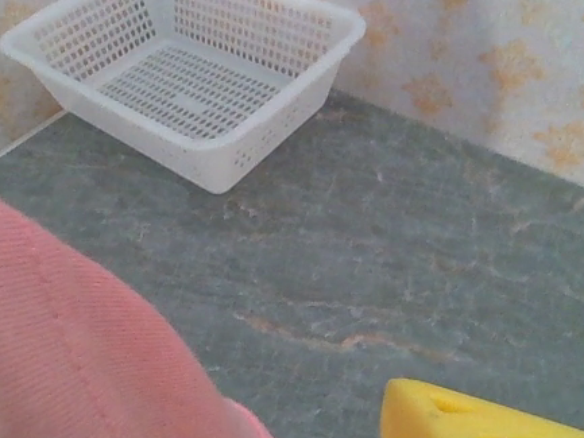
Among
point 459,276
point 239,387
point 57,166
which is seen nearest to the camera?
point 239,387

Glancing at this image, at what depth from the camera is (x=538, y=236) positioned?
0.499 m

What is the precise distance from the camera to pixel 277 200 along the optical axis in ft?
1.749

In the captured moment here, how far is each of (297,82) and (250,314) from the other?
0.215 meters

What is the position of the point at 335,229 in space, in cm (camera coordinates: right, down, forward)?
(4.0, 1.0, 50.7)

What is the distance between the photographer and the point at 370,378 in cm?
41.2

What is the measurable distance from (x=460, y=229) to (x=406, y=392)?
44.1 cm

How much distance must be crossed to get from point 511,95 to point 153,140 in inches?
13.77

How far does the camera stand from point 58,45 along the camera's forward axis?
0.618 m

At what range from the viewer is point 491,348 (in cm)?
42.7

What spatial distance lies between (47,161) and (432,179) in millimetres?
423

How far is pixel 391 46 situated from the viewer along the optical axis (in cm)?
57.0

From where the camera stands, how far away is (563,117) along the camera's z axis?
0.508 m

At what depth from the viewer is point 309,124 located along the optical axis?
609mm

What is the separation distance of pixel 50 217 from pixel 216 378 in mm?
254

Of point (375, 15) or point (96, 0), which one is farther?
point (96, 0)

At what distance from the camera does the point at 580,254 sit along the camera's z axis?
1.594 ft

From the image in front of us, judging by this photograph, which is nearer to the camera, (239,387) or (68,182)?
(239,387)

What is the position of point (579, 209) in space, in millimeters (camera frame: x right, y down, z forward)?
(268, -9, 519)

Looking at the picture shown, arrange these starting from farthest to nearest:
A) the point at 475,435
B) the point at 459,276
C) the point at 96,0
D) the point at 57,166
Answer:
the point at 96,0, the point at 57,166, the point at 459,276, the point at 475,435

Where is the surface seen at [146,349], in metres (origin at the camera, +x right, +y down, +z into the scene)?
(-0.020, 0.018, 0.072)

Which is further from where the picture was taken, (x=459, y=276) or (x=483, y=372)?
(x=459, y=276)

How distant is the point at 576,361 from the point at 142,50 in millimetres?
613
